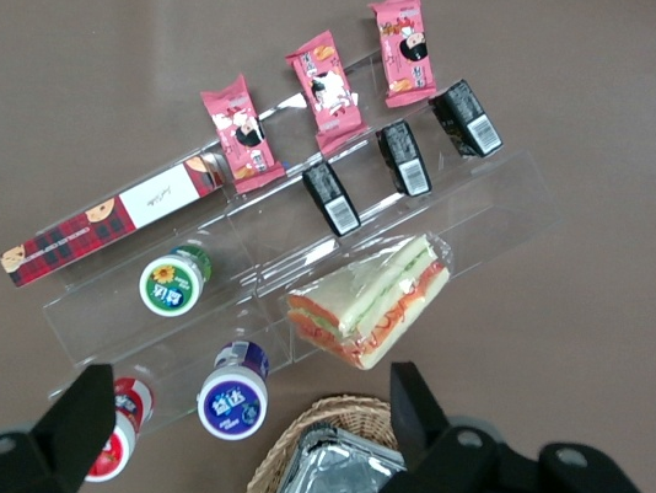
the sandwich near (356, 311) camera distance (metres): 0.35
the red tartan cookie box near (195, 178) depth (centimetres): 48
